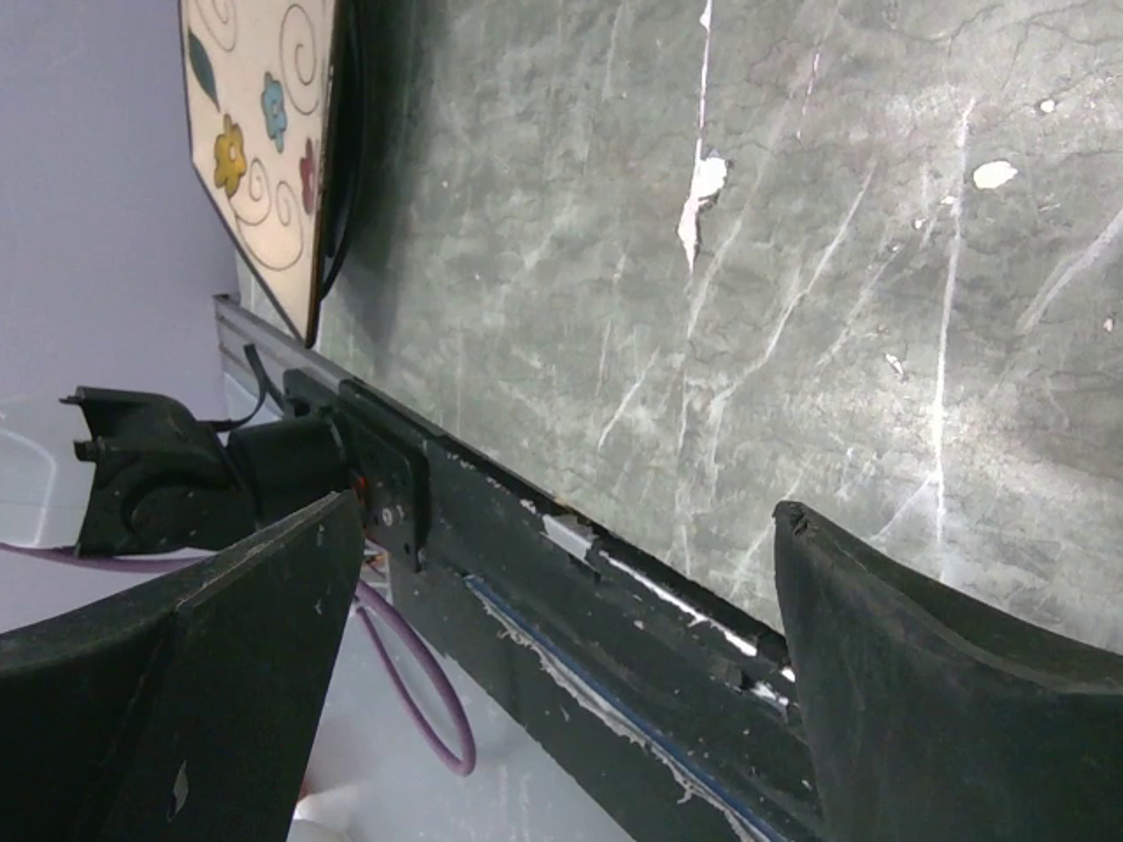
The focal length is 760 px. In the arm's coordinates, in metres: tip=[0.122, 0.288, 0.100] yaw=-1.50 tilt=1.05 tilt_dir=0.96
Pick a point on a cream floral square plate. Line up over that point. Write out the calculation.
Cream floral square plate: pixel (255, 42)
Where the gripper would land: (839, 431)
Error right in the picture ≈ -0.340 m
Error up in the picture ≈ 0.136 m
Picture right, in the arm's axes = (cos(yaw), sin(yaw)) = (cos(-1.50), sin(-1.50)) = (0.071, -0.997)
Picture up, in the arm's axes = (-sin(yaw), cos(yaw)) = (0.997, 0.071)
Move = error right × picture right + error up × picture up = -0.340 × (0.071, -0.997) + 0.136 × (0.997, 0.071) = (0.111, 0.349) m
Goal = tip + move = (0.122, 0.288) + (0.111, 0.349) = (0.233, 0.637) m
Distance to move = √(0.111² + 0.349²) = 0.366 m
Lined up before the move (within 0.02 m)? 0.366 ≥ 0.02, so no
